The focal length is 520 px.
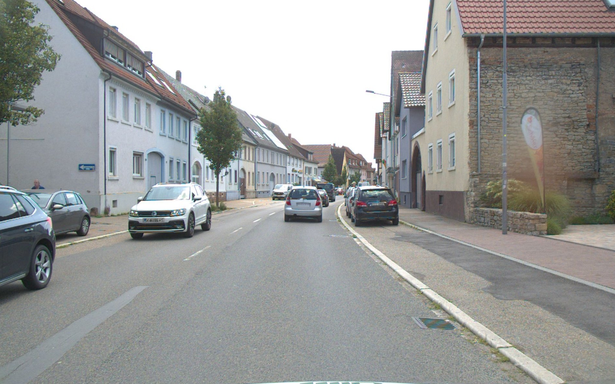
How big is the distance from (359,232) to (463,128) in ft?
20.8

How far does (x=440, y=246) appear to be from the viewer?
1344 cm

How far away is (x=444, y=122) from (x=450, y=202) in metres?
3.62

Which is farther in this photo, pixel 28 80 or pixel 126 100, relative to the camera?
pixel 126 100

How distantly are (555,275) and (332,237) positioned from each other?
27.1ft

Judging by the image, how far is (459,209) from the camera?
21.4 meters

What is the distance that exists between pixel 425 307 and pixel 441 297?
0.54 metres

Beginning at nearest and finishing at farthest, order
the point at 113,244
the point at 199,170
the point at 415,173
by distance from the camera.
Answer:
the point at 113,244, the point at 415,173, the point at 199,170

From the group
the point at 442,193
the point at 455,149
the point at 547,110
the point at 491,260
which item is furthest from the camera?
the point at 442,193

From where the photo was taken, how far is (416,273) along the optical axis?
966 cm

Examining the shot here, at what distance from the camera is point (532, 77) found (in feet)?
66.6

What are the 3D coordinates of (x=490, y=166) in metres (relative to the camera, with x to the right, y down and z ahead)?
(7.16, -0.94, 20.38)

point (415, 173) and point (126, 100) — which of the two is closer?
point (126, 100)

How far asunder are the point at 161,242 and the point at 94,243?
188 centimetres

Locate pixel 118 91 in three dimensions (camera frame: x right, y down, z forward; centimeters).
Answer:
(-981, -499, 2725)

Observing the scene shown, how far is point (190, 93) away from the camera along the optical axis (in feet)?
187

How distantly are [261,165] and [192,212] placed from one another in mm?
56884

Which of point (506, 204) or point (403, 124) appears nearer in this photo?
point (506, 204)

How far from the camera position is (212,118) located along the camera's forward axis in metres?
36.6

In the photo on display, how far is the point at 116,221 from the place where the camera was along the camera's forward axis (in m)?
23.6

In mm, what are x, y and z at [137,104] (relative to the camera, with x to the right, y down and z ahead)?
(-9874, -4830, 30327)

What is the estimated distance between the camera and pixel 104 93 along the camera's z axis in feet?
83.2

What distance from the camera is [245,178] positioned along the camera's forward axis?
64.0m
